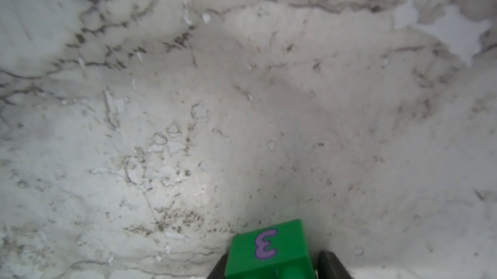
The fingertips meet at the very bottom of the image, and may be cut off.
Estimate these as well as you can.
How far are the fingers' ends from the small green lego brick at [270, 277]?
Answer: That's about 0.019m.
